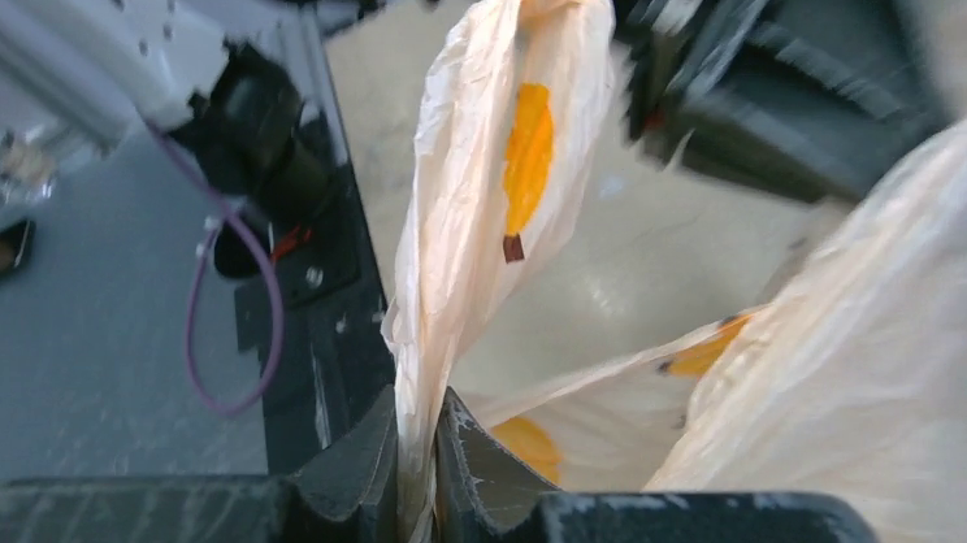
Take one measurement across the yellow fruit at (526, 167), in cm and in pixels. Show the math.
Physical span ≈ 3.7 cm
Edge pixels: (508, 260), (543, 85)
Span in the image = sqrt((543 - 508)^2 + (260 - 85)^2) = 178 px
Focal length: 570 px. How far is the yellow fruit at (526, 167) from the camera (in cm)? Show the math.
Depth = focal length * physical span / span in the image = 570 * 3.7 / 178 = 11.8 cm
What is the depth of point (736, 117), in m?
0.15
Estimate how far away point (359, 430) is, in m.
0.10
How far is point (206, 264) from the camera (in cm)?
51.8
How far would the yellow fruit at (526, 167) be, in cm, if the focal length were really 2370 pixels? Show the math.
Depth = focal length * physical span / span in the image = 2370 * 3.7 / 178 = 49.3 cm
